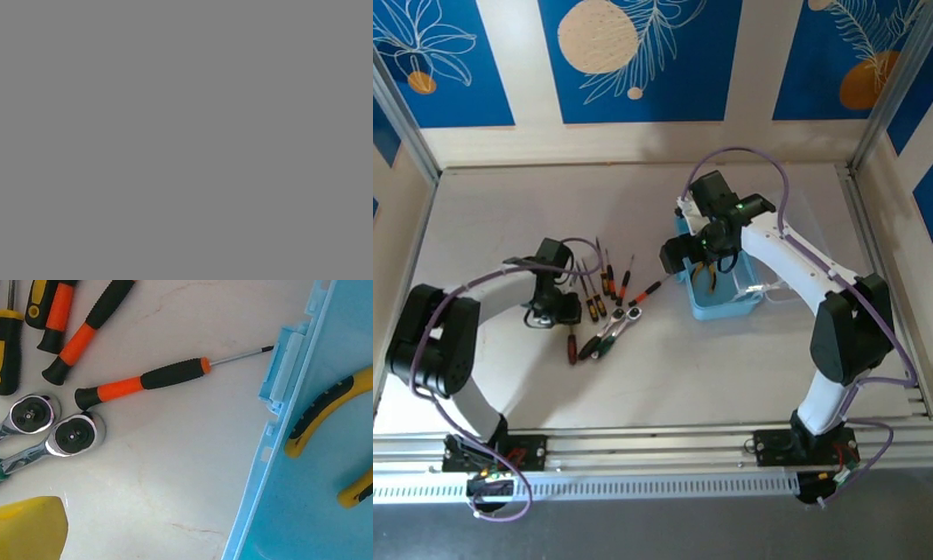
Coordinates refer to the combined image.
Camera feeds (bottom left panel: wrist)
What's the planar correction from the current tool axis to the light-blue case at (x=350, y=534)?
In the wrist camera view, aligning the jaws with the light-blue case at (x=350, y=534) takes a move of 7.1 centimeters right and 10.5 centimeters down.
